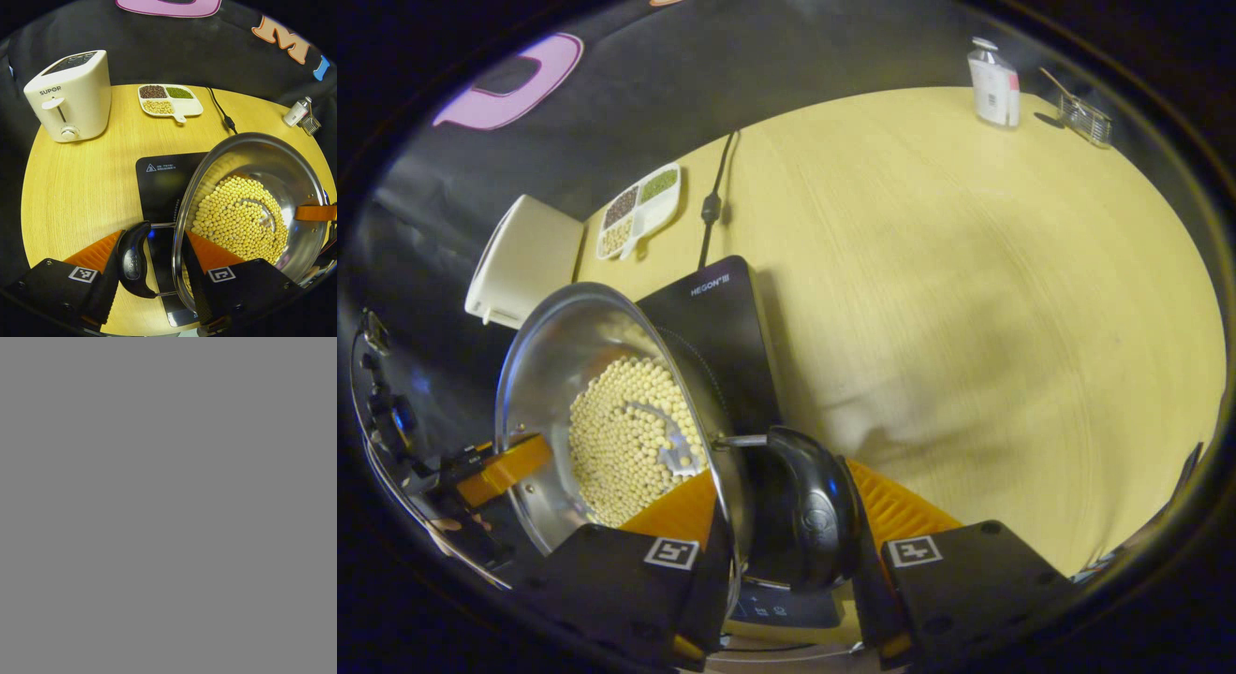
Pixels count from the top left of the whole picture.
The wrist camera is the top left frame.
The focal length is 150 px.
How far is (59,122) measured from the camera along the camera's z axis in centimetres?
18.5

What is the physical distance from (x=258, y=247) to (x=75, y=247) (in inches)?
11.17

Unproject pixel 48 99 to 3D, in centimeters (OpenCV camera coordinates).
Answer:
(-16.4, -11.4, 13.7)

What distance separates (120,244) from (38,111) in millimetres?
240

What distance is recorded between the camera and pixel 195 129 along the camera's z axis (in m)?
0.32

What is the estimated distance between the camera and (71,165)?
0.744ft

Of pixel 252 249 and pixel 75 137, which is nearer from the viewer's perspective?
pixel 252 249

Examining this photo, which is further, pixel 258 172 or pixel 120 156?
pixel 120 156

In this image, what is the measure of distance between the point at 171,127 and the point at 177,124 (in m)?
0.02

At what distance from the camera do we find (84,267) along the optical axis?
59 mm

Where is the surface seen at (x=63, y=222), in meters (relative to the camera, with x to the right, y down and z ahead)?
(-0.163, 0.097, 0.179)

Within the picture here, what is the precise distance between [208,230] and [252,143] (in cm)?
13.7

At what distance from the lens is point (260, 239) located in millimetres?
177

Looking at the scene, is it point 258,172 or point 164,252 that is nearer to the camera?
point 164,252

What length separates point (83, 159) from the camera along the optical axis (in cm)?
23.7

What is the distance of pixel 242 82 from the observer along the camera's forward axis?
0.41 m

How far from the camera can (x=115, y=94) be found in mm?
335

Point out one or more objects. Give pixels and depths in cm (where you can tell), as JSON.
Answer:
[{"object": "round wooden table", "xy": [78, 187], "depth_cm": 21.1}, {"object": "black induction cooktop", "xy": [162, 187], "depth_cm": 19.8}, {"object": "cream toaster", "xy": [70, 96], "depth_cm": 15.1}, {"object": "steel pot", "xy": [255, 205], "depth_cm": 20.2}, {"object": "black cable", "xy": [229, 123]}]
